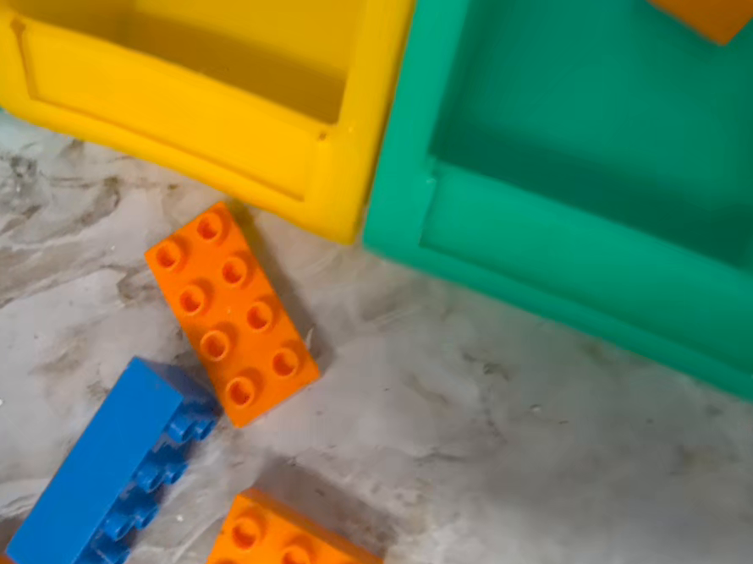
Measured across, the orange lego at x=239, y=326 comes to 3.2 centimetres.
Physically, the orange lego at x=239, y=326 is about 6.4 centimetres in length.
